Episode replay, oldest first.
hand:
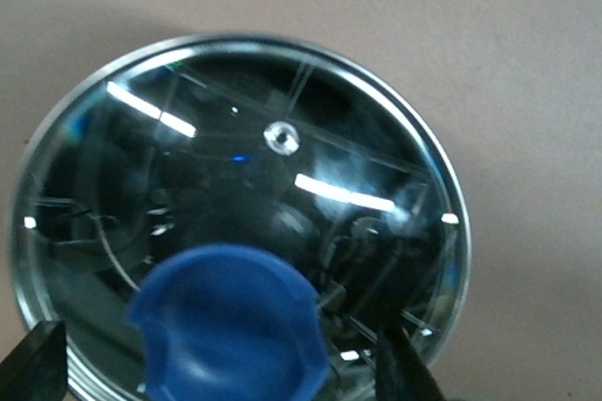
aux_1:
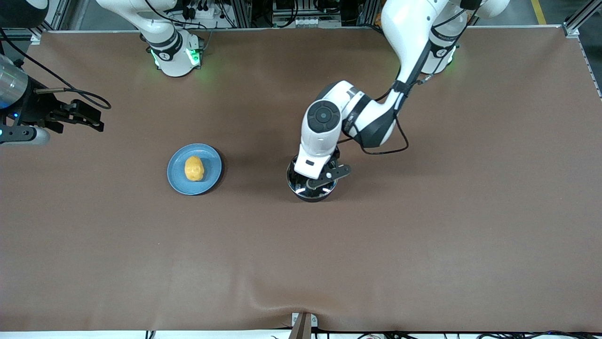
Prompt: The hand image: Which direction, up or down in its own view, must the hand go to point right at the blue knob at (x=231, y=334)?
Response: Up

